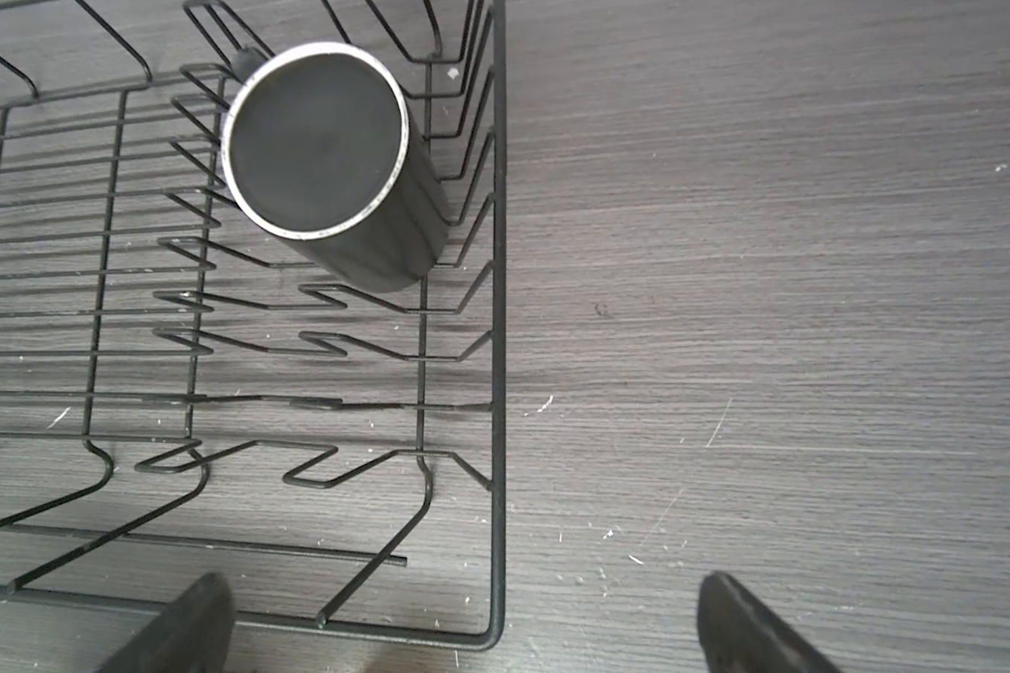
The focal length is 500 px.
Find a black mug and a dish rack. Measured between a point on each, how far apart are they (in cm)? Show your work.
Black mug: pixel (329, 174), depth: about 20.3 cm
Dish rack: pixel (58, 325), depth: about 35.7 cm
Gap across the image: about 24.7 cm
Depth gap = 35.7 - 20.3 = 15.4 cm
Straight-line distance = sqrt(gap across the image^2 + depth gap^2) = sqrt(24.7^2 + 15.4^2) = 29.1 cm
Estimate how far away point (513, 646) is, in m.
0.275
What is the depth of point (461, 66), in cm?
34.2
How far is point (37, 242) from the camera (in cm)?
37.3
